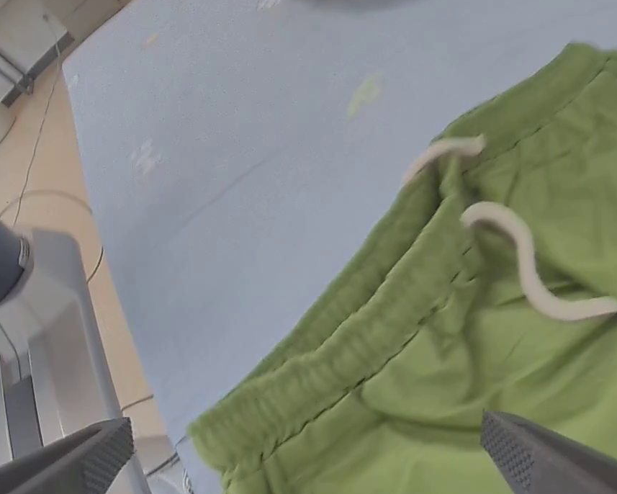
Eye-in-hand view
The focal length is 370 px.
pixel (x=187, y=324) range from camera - 26 cm
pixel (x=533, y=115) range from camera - 19 cm
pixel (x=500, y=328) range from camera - 17 cm
